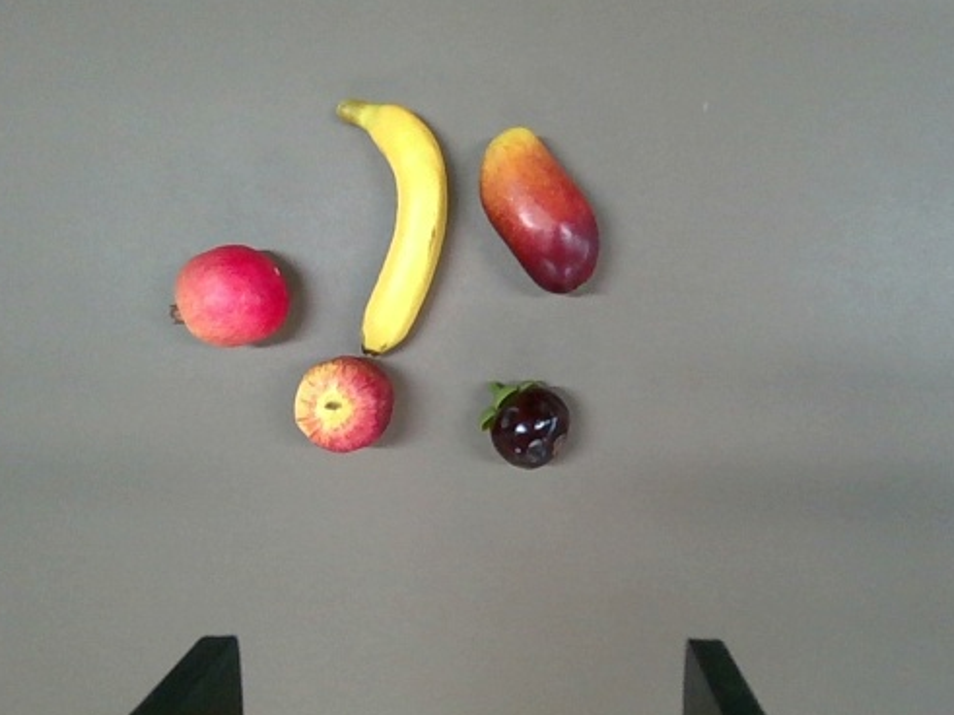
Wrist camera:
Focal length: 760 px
sensor-to-banana distance: 54.0 centimetres
the red fruit seen at (234, 298) span across: 7.8 centimetres
the apple seen at (344, 395) - width: 7.1 centimetres
